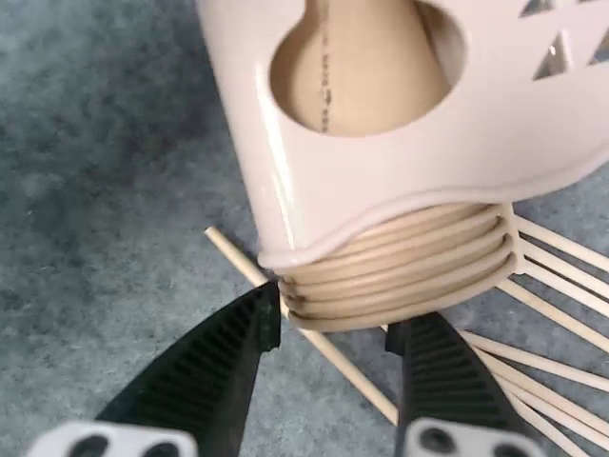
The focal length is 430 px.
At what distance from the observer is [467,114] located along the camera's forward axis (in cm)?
10.4

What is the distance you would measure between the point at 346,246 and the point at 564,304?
0.496 ft

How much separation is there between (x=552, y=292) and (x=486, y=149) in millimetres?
138

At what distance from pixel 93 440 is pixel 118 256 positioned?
0.117 meters

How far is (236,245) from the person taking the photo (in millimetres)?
186

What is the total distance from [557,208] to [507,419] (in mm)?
156

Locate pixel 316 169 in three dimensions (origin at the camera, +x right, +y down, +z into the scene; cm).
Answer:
(0.4, -1.4, 11.2)

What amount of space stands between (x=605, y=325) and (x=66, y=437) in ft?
0.775

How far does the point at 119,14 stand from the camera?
17.3 centimetres

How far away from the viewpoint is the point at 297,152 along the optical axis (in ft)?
0.367

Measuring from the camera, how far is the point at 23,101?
0.171 meters

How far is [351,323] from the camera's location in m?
0.121

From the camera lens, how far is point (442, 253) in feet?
0.381

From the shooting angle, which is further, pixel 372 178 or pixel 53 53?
pixel 53 53

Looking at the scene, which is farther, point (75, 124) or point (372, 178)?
point (75, 124)

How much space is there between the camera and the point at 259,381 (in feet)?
0.629

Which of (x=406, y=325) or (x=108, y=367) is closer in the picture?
(x=406, y=325)

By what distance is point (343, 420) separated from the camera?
19.9cm

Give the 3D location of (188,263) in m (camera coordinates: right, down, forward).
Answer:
(-0.047, 0.017, 0.184)

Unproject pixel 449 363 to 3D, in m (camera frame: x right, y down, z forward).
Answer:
(0.034, 0.031, 0.097)

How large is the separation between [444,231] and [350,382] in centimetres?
11.0
